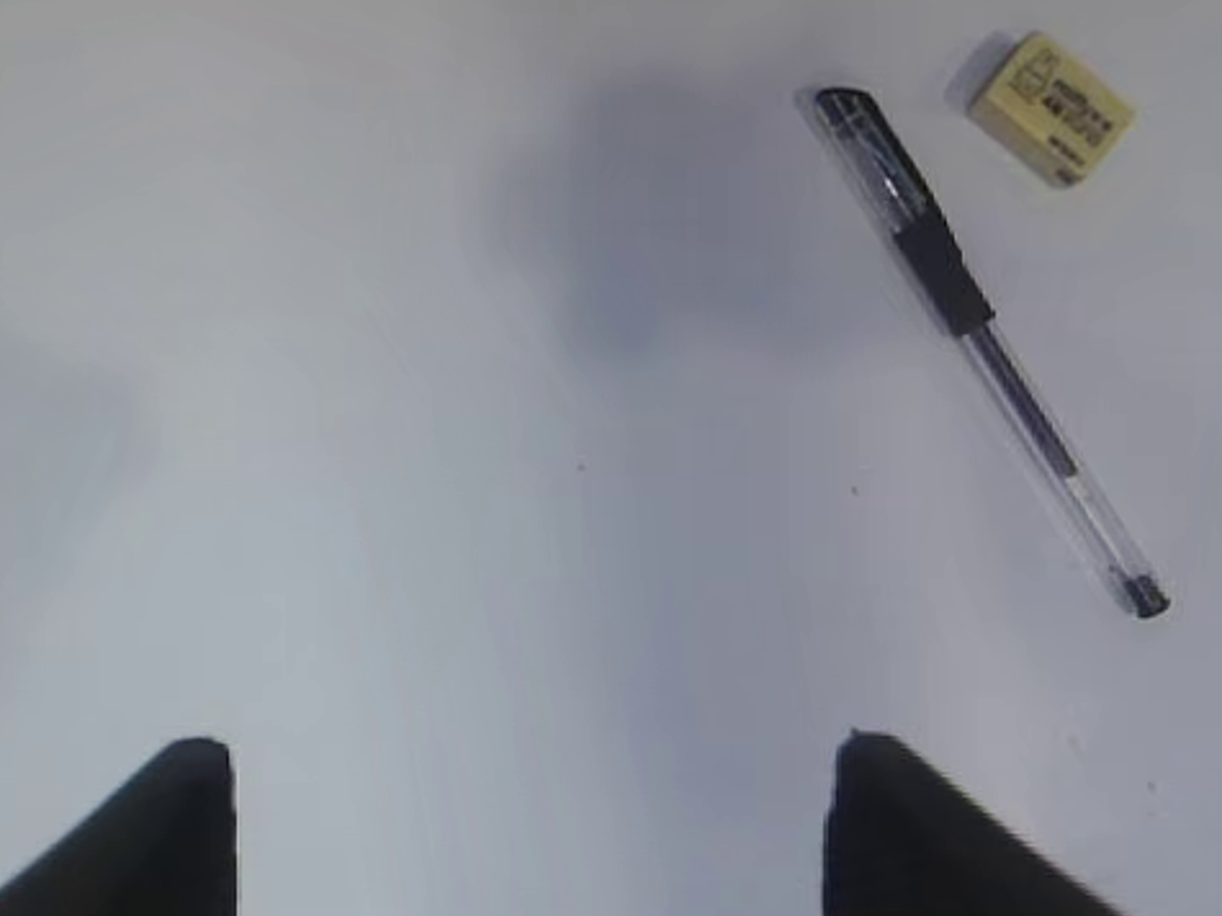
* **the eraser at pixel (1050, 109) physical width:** 33 millimeters
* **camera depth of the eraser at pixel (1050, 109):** 305 millimeters
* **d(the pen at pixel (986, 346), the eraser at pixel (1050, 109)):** 57 millimeters
